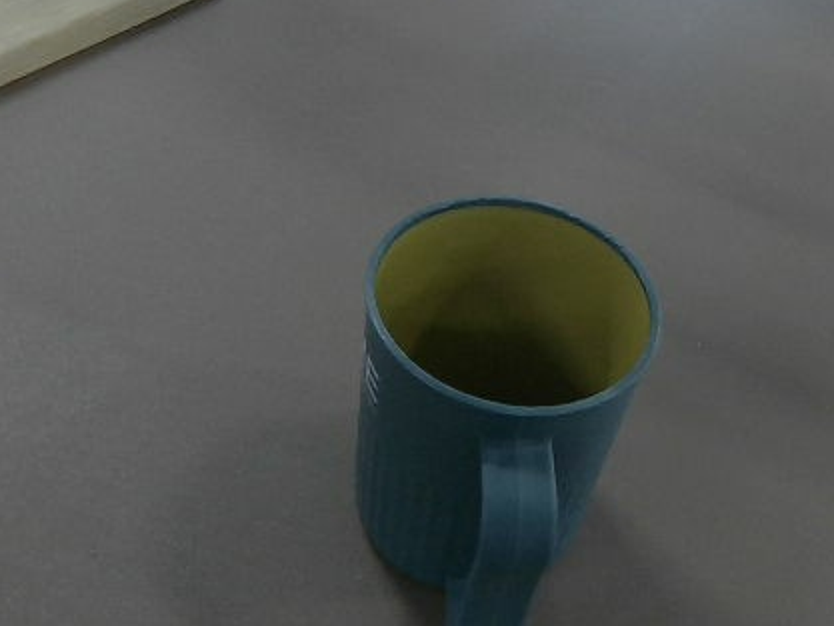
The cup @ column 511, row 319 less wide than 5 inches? Yes
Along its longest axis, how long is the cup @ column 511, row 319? I'd guess 4.1 inches.
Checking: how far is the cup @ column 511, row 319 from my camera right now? Approximately 10.4 inches.
